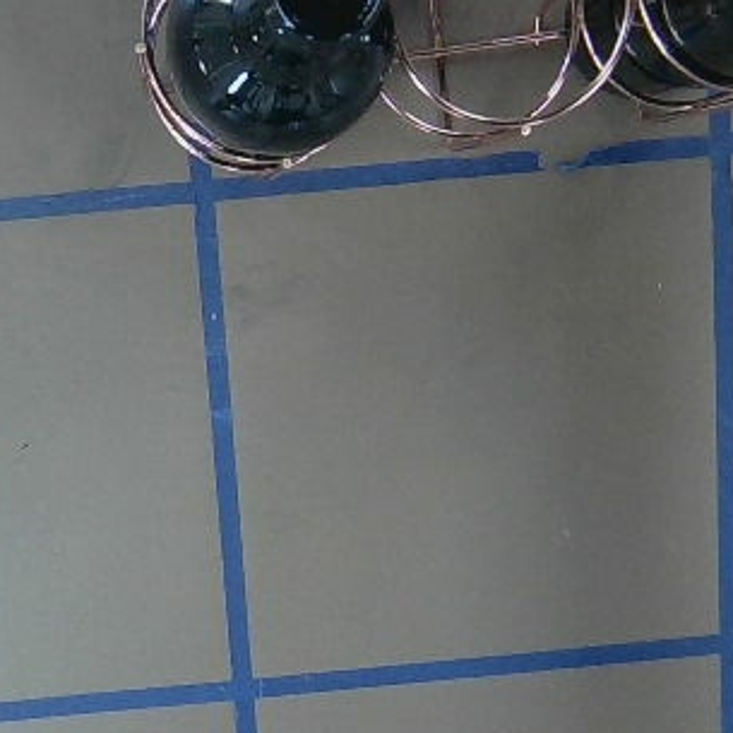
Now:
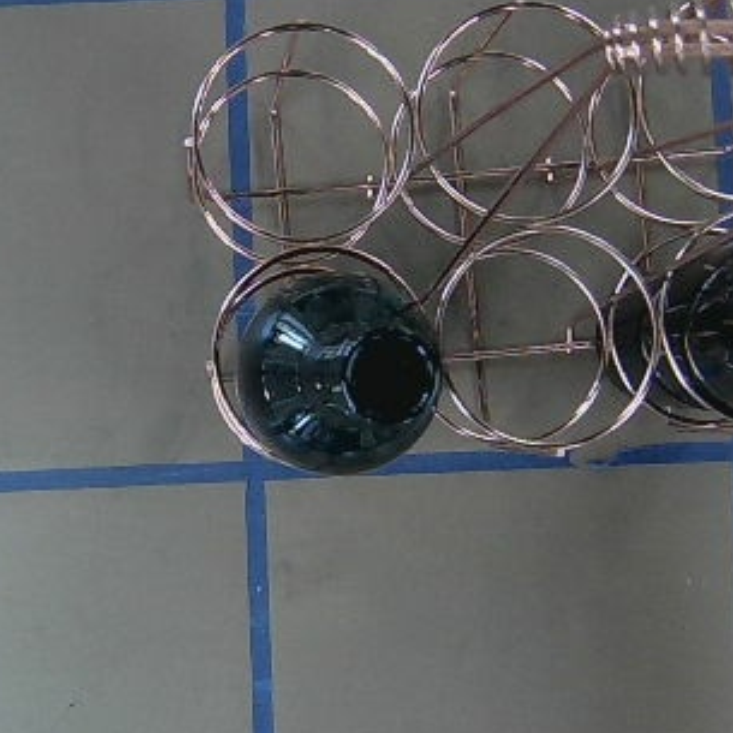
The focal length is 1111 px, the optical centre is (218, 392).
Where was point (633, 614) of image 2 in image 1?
[603, 322]
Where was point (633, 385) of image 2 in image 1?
[605, 59]
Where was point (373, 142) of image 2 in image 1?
out of view
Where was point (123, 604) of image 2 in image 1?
[72, 339]
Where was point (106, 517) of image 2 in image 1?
[48, 249]
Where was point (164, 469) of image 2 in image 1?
[106, 194]
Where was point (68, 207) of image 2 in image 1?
out of view
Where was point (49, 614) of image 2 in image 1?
out of view
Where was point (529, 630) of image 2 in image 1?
[496, 345]
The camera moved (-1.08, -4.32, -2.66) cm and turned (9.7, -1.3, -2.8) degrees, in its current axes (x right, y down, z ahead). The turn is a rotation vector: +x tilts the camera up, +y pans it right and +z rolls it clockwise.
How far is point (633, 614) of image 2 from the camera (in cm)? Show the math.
Same point in image 1: (603, 322)
Lens distortion: small
Corrected for the turn = (603, 322) rotated by (-9.7, 1.3, 2.8) degrees = (632, 531)
Disparity in y = 531 - 614 = -83 px
Pixels from centre = 531 - 392 = 139 px
Depth = (focal length * move down - pixels from centre * move ahead) / disparity = (1111 * (-4.32) - 139 * (-2.66)) / (-83) = (-4799.52 - (-369.74)) / (-83) = -4429.78 / (-83) = 53.4 cm
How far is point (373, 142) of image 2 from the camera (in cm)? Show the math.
Same point in image 1: out of view, so can't triangulate
Depth by eye ~ 54.4 cm
